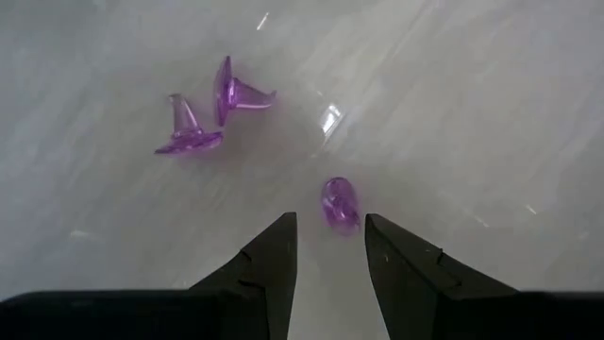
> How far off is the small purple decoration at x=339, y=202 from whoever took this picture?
The depth is 0.127 meters.
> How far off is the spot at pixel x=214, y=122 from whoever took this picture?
The depth is 0.115 meters.
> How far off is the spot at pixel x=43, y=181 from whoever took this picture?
The depth is 0.107 meters.
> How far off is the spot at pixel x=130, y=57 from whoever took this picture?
The depth is 0.107 meters.
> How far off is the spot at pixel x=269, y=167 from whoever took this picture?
The depth is 0.120 meters.
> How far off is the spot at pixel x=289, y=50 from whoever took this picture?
The depth is 0.116 meters.
